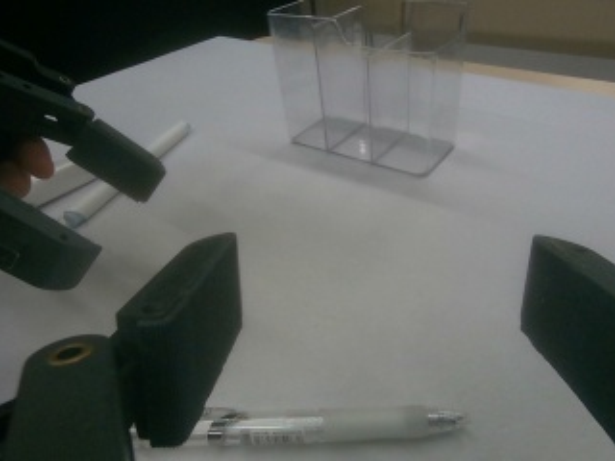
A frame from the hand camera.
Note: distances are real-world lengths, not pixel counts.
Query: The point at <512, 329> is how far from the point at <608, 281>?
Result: 0.128 metres
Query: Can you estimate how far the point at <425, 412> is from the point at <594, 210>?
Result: 0.178 metres
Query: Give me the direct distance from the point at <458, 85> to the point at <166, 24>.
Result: 1.159 metres
